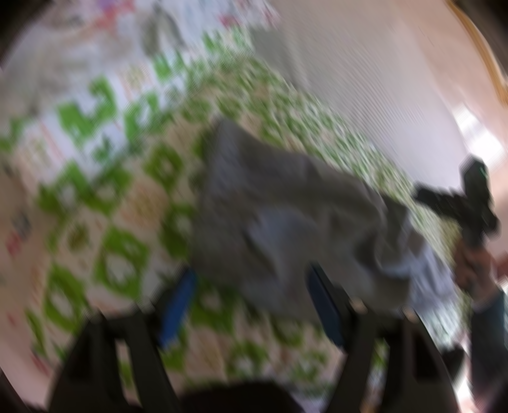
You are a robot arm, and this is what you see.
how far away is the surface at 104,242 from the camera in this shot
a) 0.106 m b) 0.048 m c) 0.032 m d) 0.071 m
a)
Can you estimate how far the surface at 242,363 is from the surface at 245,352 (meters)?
0.010 m
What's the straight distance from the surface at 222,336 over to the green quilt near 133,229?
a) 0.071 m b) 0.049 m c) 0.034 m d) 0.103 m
d)
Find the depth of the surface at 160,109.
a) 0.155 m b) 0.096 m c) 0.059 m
a)
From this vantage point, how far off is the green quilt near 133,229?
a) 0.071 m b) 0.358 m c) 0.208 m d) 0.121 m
d)
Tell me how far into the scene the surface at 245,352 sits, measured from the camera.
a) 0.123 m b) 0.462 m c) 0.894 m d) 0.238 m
a)
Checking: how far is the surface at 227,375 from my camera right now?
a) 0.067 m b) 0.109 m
b)
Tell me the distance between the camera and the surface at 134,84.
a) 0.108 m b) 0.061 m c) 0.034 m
a)
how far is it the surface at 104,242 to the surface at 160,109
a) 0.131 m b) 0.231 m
a)
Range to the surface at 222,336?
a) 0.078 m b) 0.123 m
b)
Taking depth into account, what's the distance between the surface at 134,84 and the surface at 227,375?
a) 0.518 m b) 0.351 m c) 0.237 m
c)
